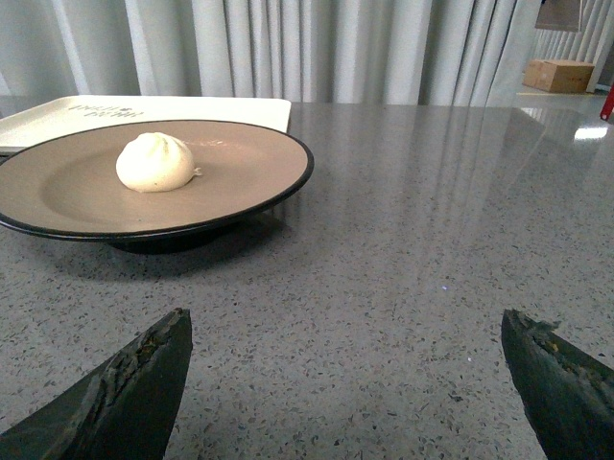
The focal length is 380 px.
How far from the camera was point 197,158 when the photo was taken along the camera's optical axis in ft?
1.106

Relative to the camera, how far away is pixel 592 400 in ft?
0.235

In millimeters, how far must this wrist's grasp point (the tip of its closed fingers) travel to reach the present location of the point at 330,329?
104

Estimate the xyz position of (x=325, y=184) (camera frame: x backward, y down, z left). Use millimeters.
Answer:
(-370, -49, -18)

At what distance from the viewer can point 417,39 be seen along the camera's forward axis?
0.638m

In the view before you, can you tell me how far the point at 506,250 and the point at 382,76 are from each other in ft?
1.724

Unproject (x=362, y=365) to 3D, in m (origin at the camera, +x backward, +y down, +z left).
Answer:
(-0.181, 0.062, -0.026)

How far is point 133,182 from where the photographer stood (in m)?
0.279

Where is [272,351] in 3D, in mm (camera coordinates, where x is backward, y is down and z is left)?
(-187, 57, 17)

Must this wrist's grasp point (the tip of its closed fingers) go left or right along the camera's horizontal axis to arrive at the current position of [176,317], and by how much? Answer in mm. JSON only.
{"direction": "left", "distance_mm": 39}

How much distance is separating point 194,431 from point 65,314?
108 mm

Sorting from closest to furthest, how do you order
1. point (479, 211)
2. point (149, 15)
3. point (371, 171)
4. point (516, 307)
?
point (516, 307) → point (479, 211) → point (371, 171) → point (149, 15)

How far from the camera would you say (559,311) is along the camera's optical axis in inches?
8.51

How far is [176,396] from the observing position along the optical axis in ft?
0.295

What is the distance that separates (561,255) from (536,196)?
0.346 feet

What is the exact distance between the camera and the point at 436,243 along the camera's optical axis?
0.277 m

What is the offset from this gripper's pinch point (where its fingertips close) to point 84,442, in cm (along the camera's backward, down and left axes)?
(4.1, 1.0, 4.3)

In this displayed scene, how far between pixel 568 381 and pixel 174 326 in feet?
0.277

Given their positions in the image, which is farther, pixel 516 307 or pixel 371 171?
pixel 371 171

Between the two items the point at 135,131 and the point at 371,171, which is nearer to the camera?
the point at 135,131

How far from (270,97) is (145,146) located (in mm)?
461

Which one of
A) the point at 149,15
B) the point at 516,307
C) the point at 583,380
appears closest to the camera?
the point at 583,380

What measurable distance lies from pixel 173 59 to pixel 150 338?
2.316 ft

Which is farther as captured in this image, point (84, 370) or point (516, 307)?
point (516, 307)

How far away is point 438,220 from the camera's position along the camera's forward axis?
0.309 metres

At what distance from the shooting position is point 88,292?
0.223 metres

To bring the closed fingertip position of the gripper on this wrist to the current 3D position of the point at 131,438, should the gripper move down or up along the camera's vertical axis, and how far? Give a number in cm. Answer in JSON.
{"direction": "down", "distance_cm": 1.7}
